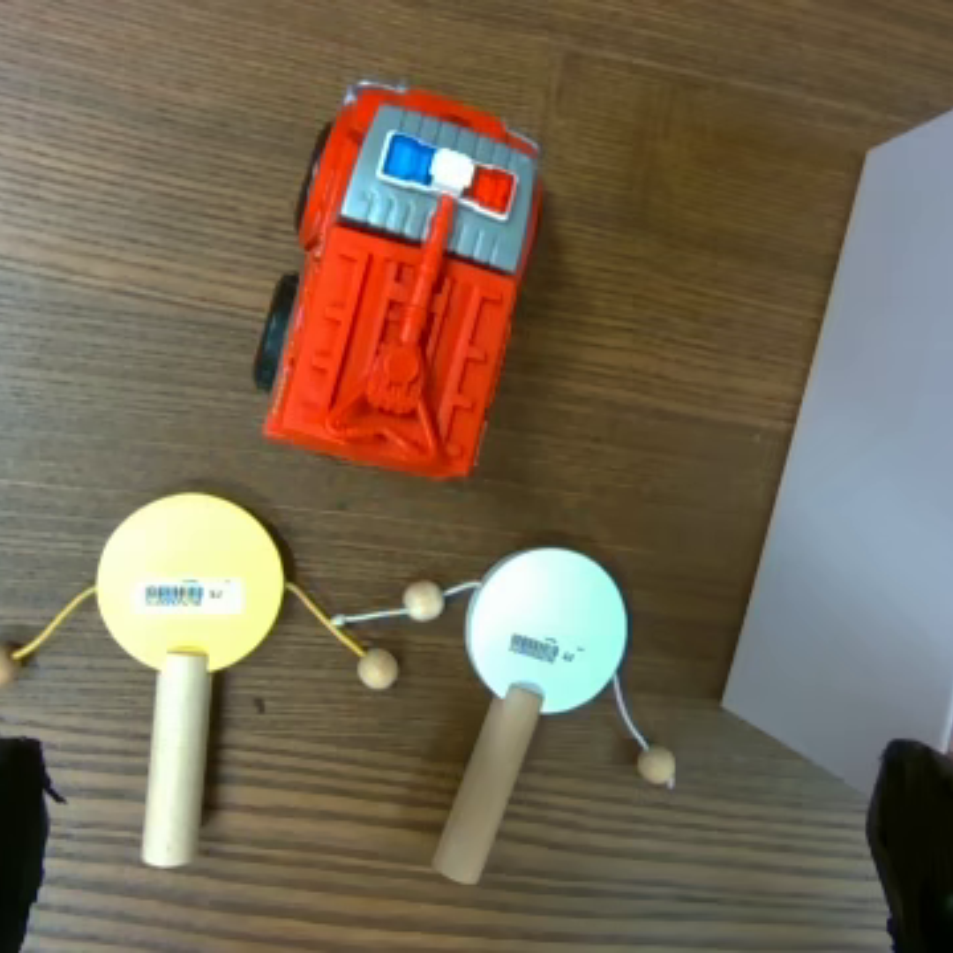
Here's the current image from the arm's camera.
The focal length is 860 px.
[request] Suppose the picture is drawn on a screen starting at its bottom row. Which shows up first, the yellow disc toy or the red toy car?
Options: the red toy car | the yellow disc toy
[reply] the yellow disc toy
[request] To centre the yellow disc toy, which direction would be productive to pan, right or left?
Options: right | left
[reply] left
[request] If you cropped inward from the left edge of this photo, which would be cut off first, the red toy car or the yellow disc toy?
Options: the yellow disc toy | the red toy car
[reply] the yellow disc toy
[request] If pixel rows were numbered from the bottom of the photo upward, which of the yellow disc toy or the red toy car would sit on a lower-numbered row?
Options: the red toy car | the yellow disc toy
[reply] the yellow disc toy
